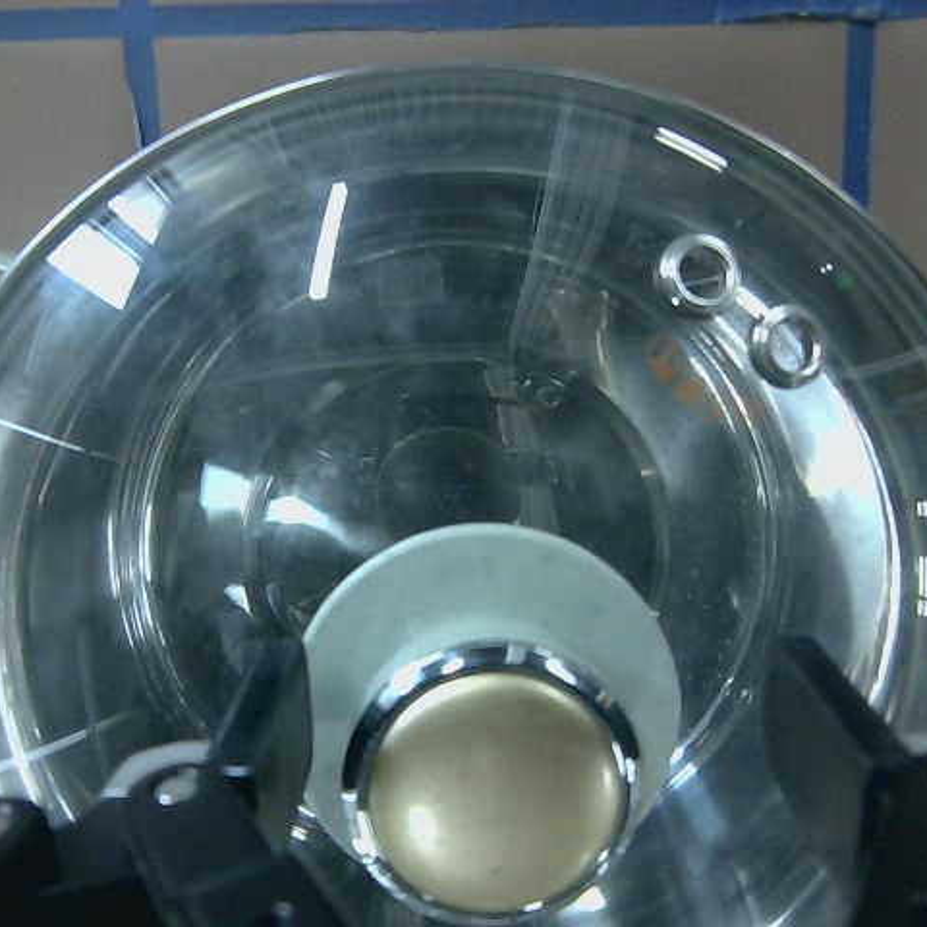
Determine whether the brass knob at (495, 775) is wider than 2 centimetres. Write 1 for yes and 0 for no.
1
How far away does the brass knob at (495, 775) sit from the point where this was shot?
Roughly 0.129 metres.
